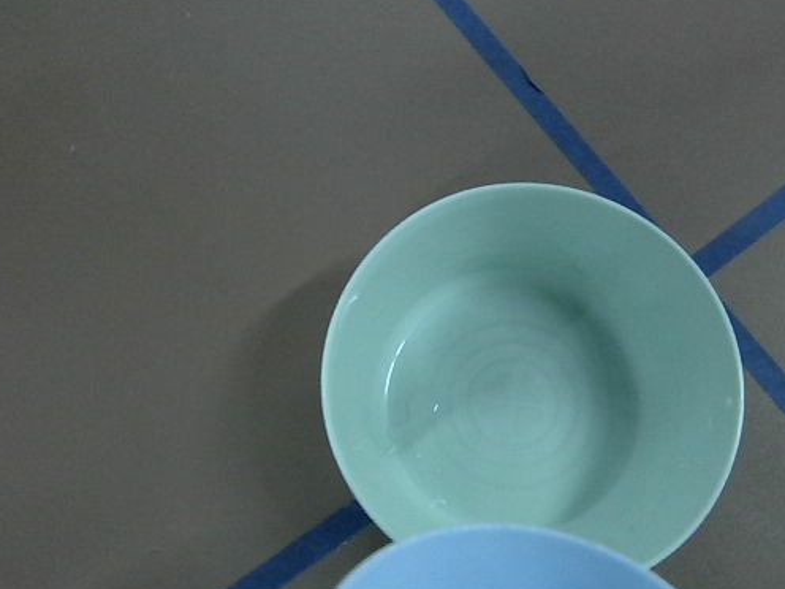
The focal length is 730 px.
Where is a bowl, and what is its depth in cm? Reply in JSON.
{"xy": [530, 361], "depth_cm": 24.7}
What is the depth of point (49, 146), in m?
0.268
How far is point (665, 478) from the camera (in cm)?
21.4
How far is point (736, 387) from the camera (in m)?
0.207
